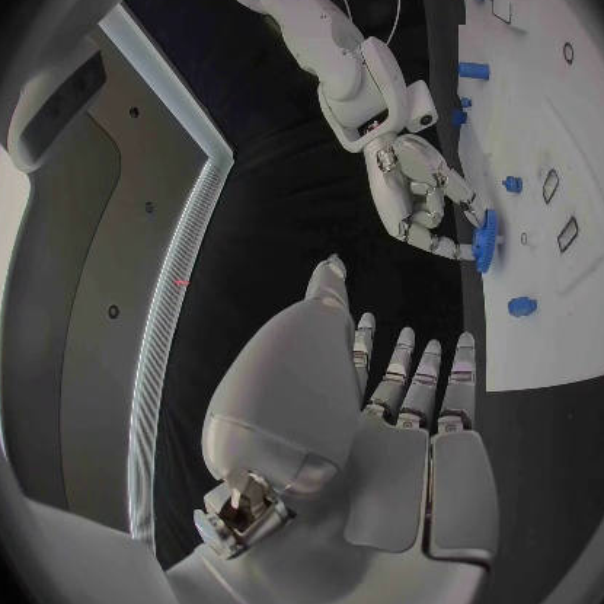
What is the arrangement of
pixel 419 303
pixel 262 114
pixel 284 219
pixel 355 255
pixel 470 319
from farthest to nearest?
1. pixel 262 114
2. pixel 284 219
3. pixel 355 255
4. pixel 419 303
5. pixel 470 319

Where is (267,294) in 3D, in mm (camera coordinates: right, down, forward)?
(-157, -26, 890)

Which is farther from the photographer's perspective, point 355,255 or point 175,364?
point 175,364

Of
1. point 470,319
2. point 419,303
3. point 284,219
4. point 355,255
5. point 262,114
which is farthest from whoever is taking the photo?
point 262,114

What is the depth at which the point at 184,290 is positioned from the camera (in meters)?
1.328

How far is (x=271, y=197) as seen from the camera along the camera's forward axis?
1091 millimetres

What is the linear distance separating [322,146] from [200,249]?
1045mm

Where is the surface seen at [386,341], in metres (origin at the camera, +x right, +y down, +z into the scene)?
(0.256, 0.098, 0.566)

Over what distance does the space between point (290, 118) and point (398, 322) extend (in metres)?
1.337

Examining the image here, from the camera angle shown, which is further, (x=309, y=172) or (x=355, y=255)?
(x=309, y=172)

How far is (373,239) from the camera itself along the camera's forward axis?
2.257 feet

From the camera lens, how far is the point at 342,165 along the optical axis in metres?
0.877

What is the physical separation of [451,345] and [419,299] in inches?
5.96

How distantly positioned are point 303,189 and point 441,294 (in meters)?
0.769

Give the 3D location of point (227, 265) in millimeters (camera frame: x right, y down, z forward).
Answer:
(-438, -168, 1123)

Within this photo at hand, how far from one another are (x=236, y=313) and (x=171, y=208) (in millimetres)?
978

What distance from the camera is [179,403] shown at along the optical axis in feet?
3.430

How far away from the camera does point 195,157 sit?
55.48 inches

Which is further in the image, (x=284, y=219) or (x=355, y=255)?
(x=284, y=219)

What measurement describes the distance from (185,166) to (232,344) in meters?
1.297

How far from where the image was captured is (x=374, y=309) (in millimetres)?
617

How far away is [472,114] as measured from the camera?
16.1cm

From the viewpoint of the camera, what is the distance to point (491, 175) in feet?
0.511
